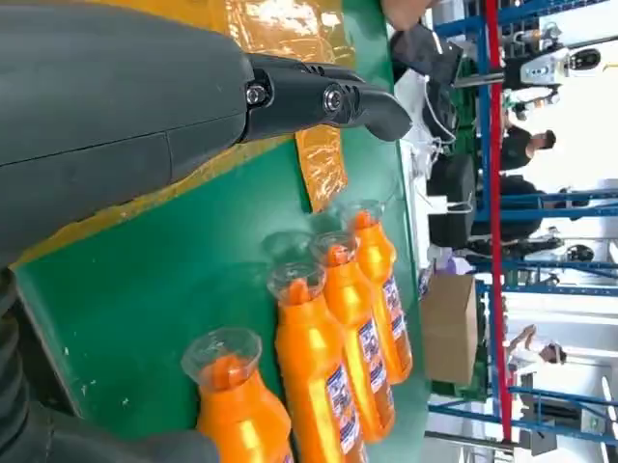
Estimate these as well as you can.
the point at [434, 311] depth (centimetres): 109.8
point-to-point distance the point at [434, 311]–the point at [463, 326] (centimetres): 8.0
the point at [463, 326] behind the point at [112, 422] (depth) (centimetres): 78.0
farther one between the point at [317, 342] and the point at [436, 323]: point at [436, 323]
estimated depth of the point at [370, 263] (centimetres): 62.4
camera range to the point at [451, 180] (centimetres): 115.7
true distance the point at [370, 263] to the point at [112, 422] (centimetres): 41.5
